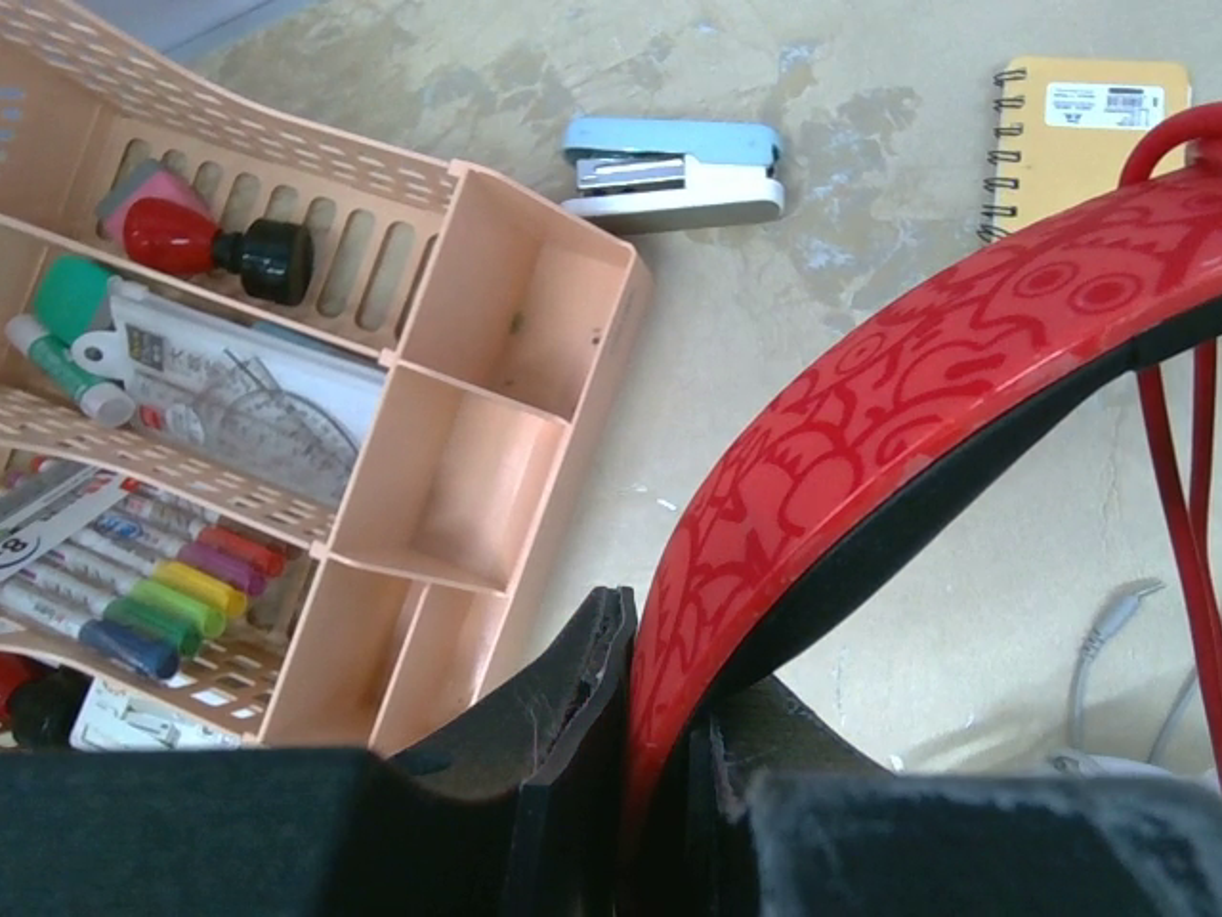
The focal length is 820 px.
Were this image turned on its side counterclockwise, would the blue-and-white stapler be shown above or below the yellow spiral notebook? Below
Asked which side of the blue-and-white stapler the yellow spiral notebook is on, which answer would be a lie, right or left? Left
